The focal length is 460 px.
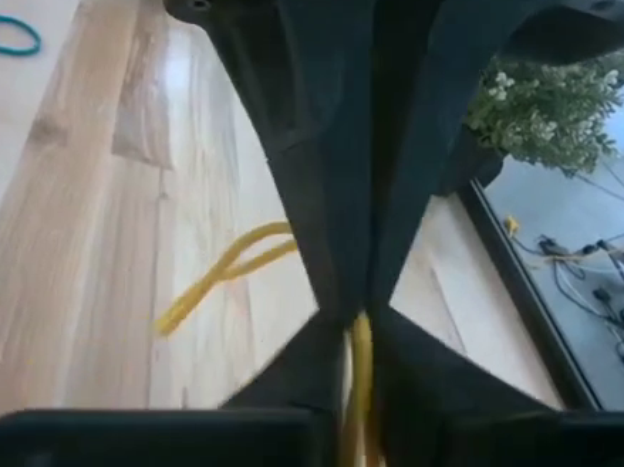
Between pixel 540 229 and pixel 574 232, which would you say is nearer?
pixel 540 229

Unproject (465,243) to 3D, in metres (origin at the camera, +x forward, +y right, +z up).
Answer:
(0.454, 0.151, -0.010)

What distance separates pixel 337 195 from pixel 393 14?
3.5cm

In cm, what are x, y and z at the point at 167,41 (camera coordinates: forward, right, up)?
(40.5, -12.7, 16.8)

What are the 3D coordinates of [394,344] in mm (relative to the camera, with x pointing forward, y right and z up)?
(80, 14, -19)

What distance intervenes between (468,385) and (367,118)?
4.7cm

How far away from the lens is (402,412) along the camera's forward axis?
7.4cm

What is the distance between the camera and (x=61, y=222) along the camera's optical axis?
236 mm

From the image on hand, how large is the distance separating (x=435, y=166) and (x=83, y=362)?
178 mm

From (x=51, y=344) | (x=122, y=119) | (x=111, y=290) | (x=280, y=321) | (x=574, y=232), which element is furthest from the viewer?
(x=574, y=232)

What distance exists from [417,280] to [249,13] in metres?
0.305

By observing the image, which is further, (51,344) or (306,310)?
(306,310)

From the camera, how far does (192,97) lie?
14.61 inches

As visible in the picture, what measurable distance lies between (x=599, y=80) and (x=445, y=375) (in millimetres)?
377

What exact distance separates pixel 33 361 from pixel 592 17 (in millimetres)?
226

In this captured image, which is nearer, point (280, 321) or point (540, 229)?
point (280, 321)

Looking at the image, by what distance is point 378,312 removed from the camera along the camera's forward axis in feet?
0.305

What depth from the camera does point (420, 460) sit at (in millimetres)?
67

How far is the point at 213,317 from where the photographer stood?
247 mm

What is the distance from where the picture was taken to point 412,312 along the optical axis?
34.0 centimetres

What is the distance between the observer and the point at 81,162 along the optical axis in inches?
10.57

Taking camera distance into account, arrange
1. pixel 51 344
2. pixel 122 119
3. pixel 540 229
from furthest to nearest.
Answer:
pixel 540 229 > pixel 122 119 > pixel 51 344

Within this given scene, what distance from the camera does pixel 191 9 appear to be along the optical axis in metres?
0.099
